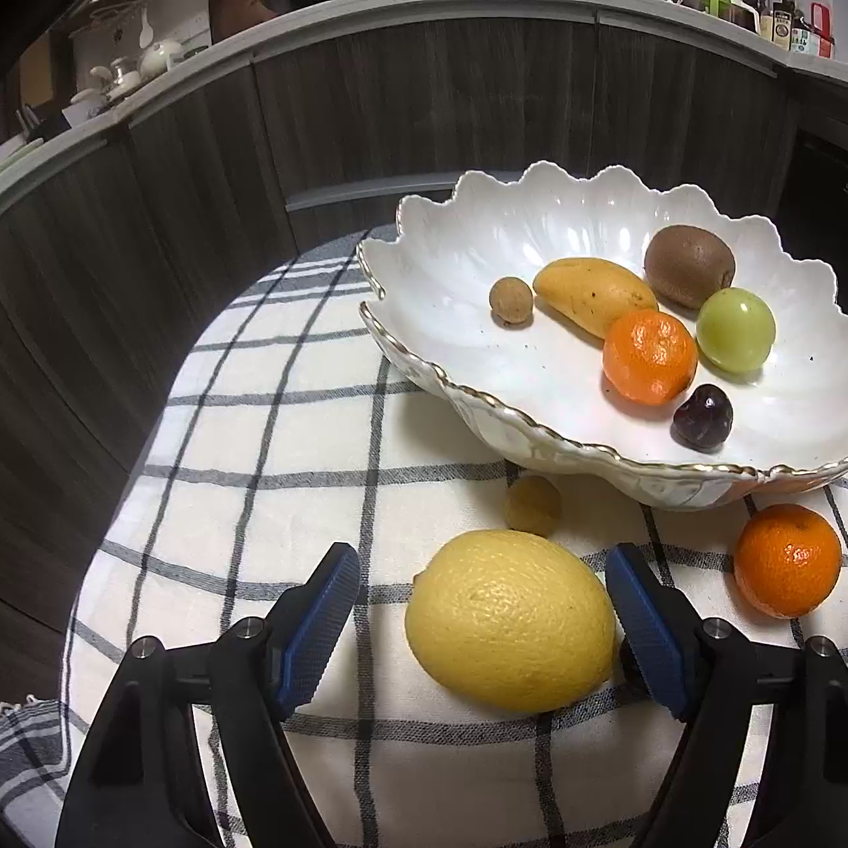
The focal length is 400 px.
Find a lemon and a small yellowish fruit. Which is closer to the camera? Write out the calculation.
Lemon: at (511, 620), depth ≈ 8.9 cm
Small yellowish fruit: at (534, 504), depth ≈ 15.0 cm
Compare the depths: 8.9 < 15.0
Closer to the camera: lemon
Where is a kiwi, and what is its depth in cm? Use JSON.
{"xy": [689, 265], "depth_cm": 20.6}
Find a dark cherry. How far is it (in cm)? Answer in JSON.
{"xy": [702, 418], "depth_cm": 15.7}
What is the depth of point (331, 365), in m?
0.223
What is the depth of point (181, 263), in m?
0.707
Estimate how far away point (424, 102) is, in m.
0.503
